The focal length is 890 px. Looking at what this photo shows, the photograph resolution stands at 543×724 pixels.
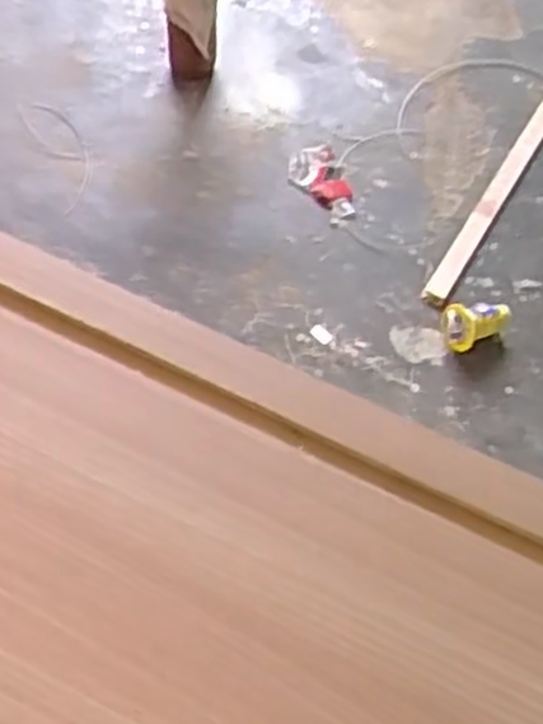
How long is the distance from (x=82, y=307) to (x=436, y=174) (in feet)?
3.77

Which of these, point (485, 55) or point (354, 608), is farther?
point (485, 55)

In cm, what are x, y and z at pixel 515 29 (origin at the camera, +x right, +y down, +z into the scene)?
(47.0, -64.1, 191.9)

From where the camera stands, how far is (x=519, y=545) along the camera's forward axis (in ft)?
1.93

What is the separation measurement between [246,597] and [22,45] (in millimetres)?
1460

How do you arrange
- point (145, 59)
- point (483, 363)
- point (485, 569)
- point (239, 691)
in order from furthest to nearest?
point (145, 59), point (483, 363), point (485, 569), point (239, 691)

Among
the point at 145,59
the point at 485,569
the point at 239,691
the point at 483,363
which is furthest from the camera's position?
the point at 145,59

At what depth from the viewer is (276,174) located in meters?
1.62

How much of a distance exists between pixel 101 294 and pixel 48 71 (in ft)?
3.89

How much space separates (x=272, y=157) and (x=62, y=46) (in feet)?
1.53

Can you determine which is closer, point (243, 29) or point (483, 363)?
point (483, 363)

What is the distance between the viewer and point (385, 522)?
0.58 metres

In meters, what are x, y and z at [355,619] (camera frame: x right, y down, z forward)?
(0.052, 0.160, 0.547)

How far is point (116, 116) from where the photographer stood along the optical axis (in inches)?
65.27

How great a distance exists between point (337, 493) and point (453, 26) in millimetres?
1547

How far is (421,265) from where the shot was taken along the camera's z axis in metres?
1.57

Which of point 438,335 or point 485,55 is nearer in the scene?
point 438,335

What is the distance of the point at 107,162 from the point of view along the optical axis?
1.61m

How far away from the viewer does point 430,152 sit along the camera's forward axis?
170.8 cm

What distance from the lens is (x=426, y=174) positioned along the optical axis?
1.67m

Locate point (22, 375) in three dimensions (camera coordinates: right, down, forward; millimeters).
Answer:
(-174, 10, 612)

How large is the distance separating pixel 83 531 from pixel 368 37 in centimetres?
151.5

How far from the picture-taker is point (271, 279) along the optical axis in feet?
5.00
